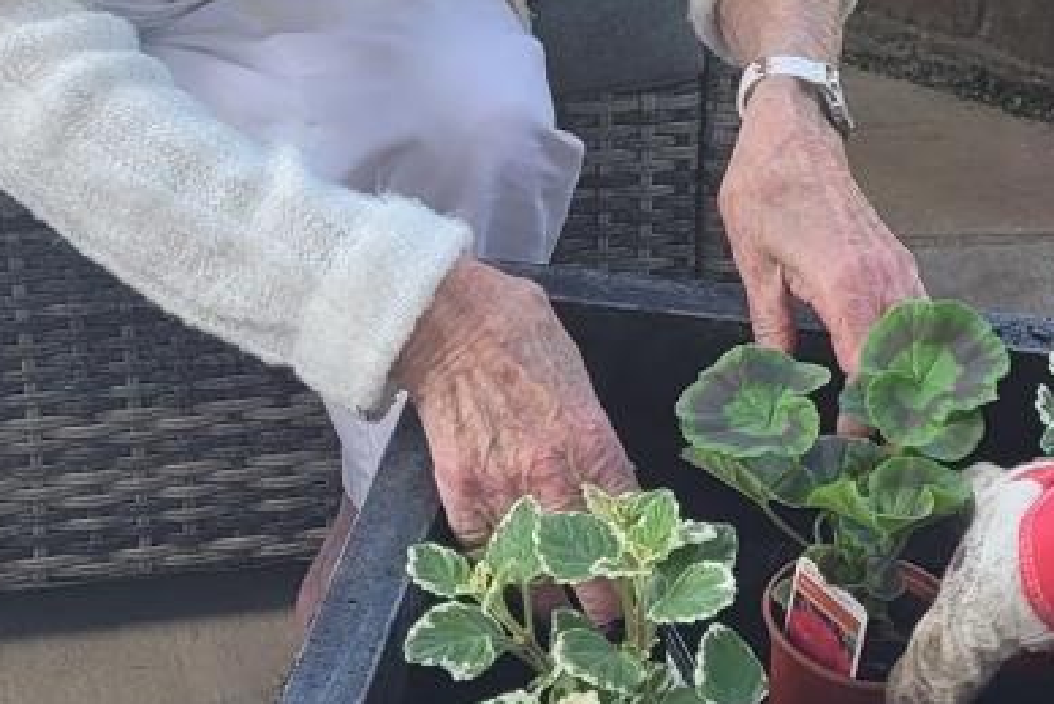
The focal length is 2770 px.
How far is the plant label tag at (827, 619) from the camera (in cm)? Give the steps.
Edge pixels: (804, 557), (855, 680)
Real size: about 7.2 cm
Size in pixels = sqrt((855 - 804)^2 + (680 - 557)^2) = 133 px
Distance from the camera = focal length * real size / size in pixels = 2770 * 7.2 / 133 = 150.0 cm
